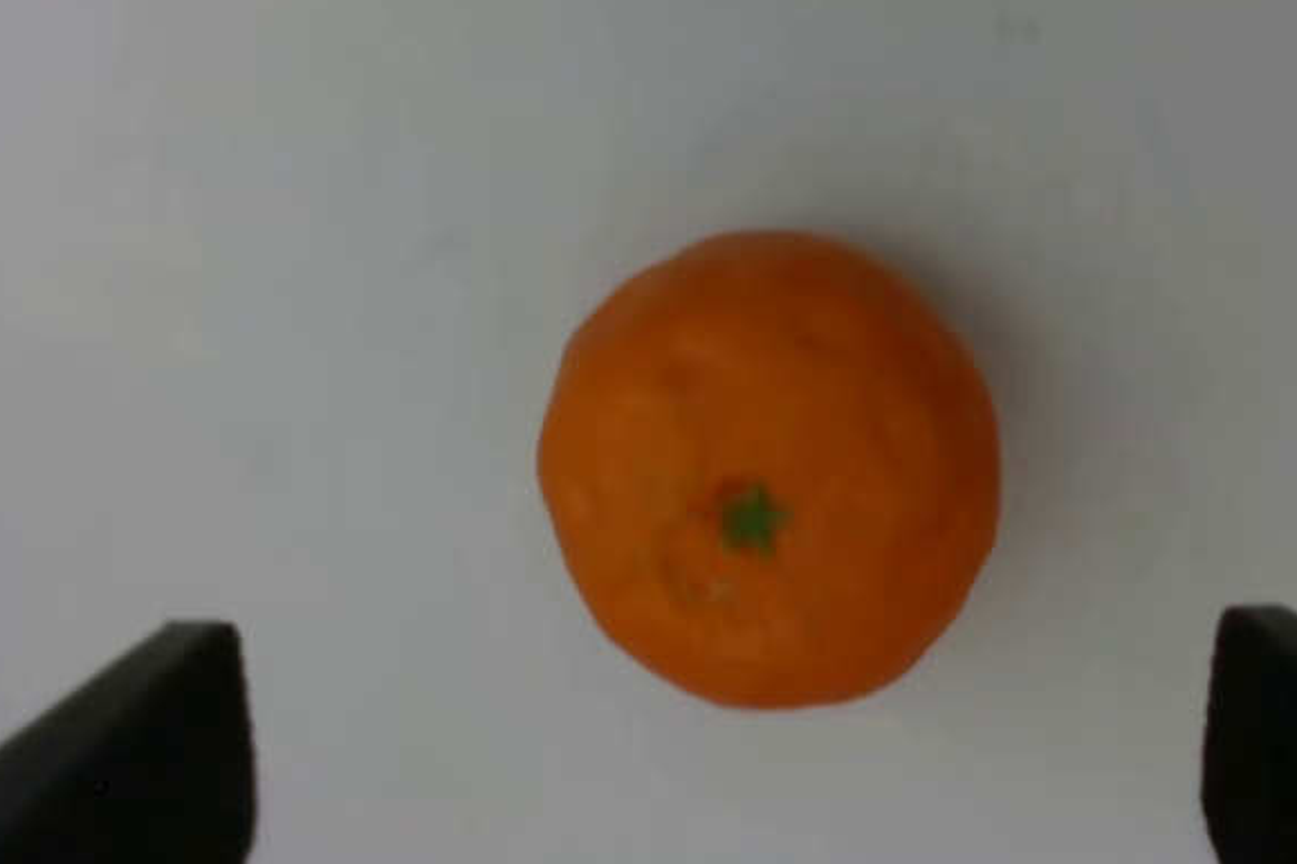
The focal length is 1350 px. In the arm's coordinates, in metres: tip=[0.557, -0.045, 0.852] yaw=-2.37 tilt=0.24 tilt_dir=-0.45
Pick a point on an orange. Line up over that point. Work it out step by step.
Orange: pixel (768, 461)
Where the gripper would land: (756, 479)
Gap right in the picture ≈ 0.001 m
Gap up in the picture ≈ 0.003 m
Picture right, in the arm's axes = (cos(yaw), sin(yaw)) = (cos(-2.37), sin(-2.37)) = (-0.717, -0.697)
Picture up, in the arm's axes = (-sin(yaw), cos(yaw)) = (0.697, -0.717)
Move = gap right * picture right + gap up * picture up = 0.001 * (-0.717, -0.697) + 0.003 * (0.697, -0.717) = (0.001, -0.003) m
Target = tip + move = (0.557, -0.045) + (0.001, -0.003) = (0.558, -0.048) m
Distance to move = sqrt(0.001^2 + (-0.003)^2) = 0.003 m
Lined up before moving (within 0.02 m)? 0.003 < 0.02, so yes
